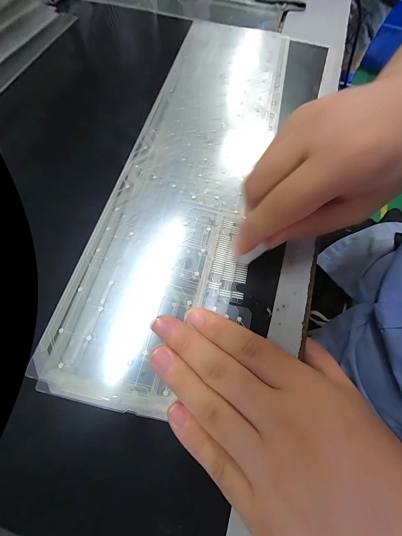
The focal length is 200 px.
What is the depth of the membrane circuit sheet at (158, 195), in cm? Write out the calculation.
Edges: (276, 32), (95, 406)
True span ≈ 37.8 cm
Span in pixels = sqrt((276 - 95)^2 + (406 - 32)^2) = 415 px
Depth = focal length * true span / span in pixels = 200 * 37.8 / 415 = 18.2 cm
